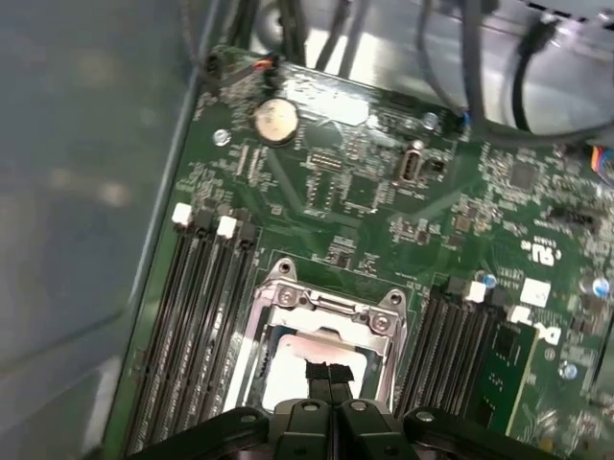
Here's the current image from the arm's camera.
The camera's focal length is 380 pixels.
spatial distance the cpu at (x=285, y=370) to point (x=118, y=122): 12.6 centimetres.
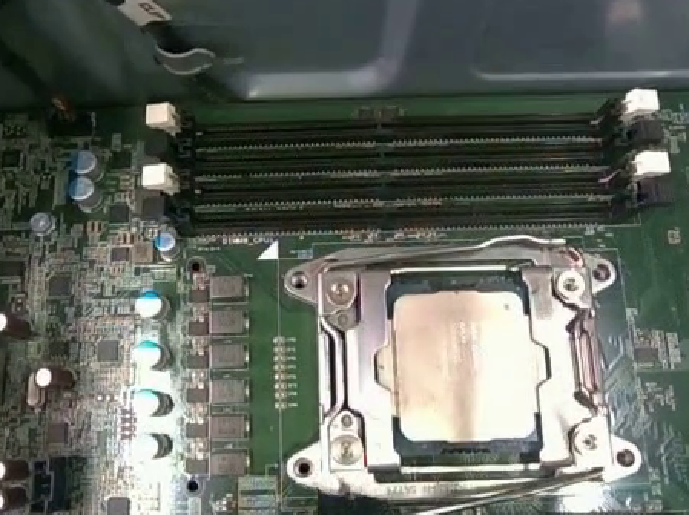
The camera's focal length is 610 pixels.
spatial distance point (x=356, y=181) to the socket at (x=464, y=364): 6.6 centimetres.
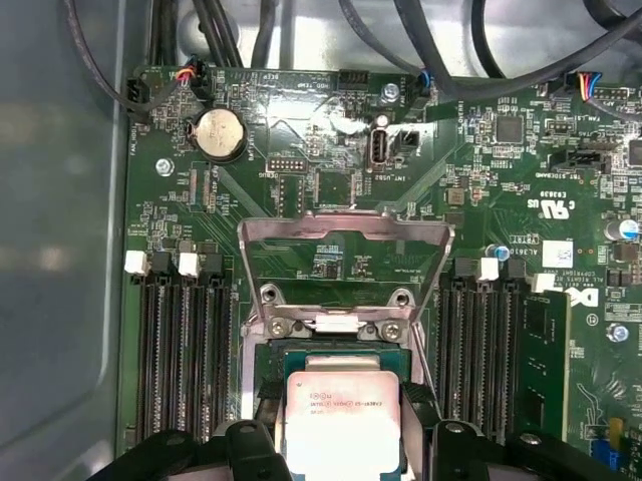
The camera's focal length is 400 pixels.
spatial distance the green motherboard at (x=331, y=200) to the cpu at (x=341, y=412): 8.5 centimetres.
